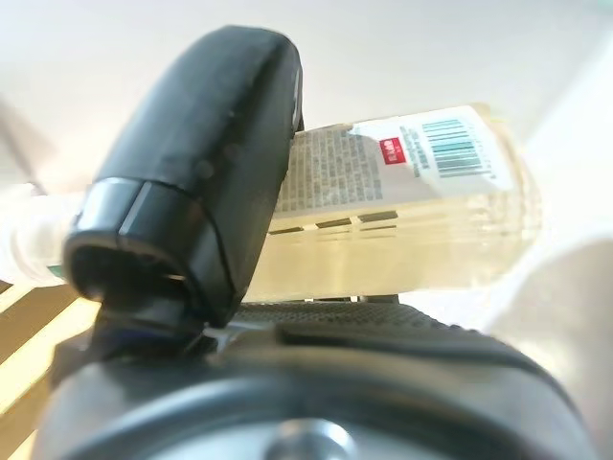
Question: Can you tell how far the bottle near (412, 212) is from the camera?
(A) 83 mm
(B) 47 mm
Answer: A

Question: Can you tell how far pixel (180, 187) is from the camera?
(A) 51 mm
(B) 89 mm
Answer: A

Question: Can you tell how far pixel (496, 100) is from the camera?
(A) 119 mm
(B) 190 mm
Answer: B

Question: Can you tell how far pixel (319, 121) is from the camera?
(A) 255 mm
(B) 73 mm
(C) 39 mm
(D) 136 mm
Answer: A

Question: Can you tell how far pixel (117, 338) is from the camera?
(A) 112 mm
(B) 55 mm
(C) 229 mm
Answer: B

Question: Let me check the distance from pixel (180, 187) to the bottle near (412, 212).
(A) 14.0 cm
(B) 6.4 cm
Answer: B

